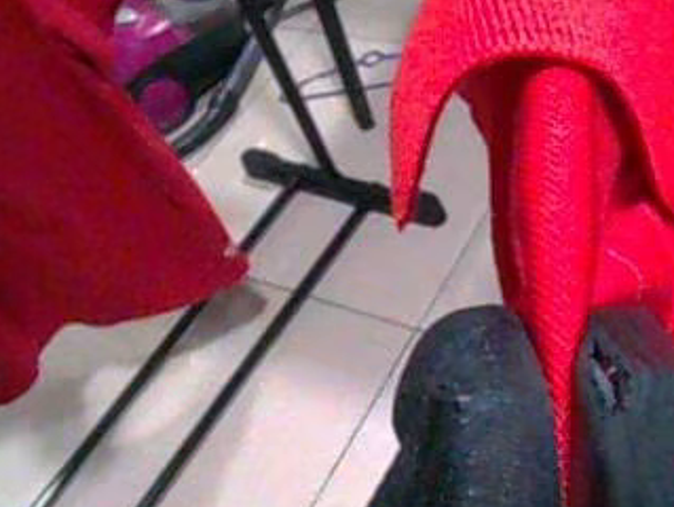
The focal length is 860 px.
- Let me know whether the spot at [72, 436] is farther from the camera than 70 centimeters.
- yep
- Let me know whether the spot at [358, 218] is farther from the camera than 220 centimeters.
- nope
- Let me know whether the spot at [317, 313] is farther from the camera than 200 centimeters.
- nope
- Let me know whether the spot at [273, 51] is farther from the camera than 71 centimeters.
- yep
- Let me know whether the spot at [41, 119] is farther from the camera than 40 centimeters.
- yep
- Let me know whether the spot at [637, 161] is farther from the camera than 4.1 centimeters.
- yep
